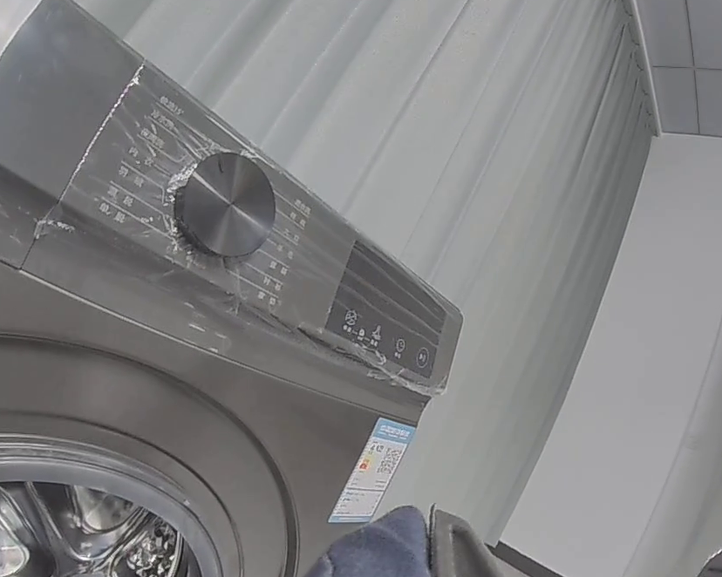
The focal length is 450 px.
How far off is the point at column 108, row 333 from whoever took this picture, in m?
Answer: 0.24 meters
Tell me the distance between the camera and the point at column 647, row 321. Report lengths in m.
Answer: 2.29 meters
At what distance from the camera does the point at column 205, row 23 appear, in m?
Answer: 0.73 meters
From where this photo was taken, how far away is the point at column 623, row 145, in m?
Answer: 2.28 meters
